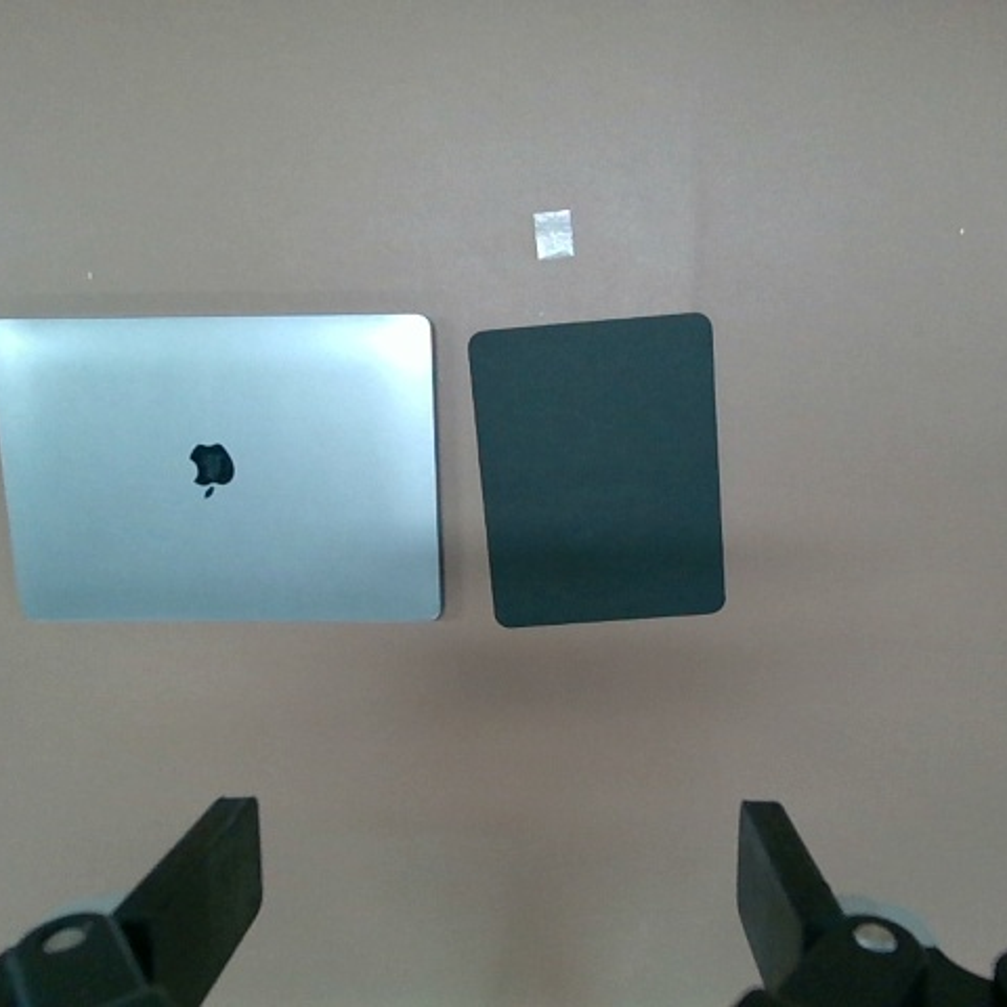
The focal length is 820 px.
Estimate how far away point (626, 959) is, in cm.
62.4
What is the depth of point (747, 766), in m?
0.593
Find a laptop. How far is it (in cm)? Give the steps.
Pixel: (202, 466)
Edge pixels: (2, 471), (434, 467)
Size in pixels = √((434 − 2)² + (471 − 467)²) = 432 px
Real size ≈ 30.3 cm
Distance = focal length × real size ÷ size in pixels = 820 × 30.3 ÷ 432 = 57.5 cm
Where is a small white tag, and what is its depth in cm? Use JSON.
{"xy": [556, 221], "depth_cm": 53.0}
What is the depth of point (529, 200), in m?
0.528
